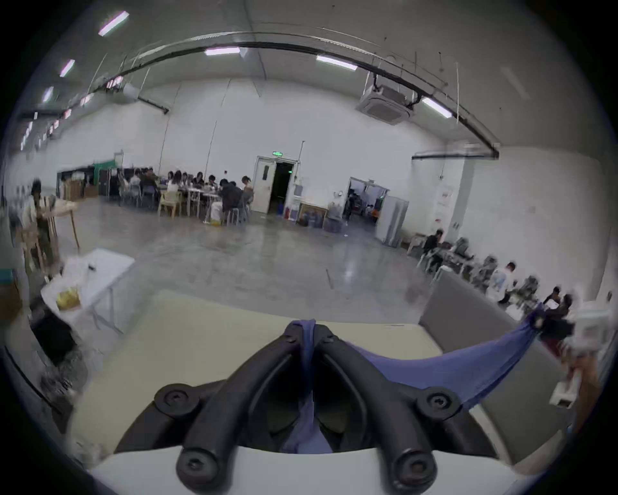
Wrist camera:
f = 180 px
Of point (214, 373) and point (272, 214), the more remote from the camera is point (272, 214).
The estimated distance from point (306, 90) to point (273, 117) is 1.70 m.
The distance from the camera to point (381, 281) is 3.30 m.
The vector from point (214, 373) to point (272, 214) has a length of 6.64 m.
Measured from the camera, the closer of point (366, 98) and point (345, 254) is point (366, 98).
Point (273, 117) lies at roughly 5.57 m from the camera.
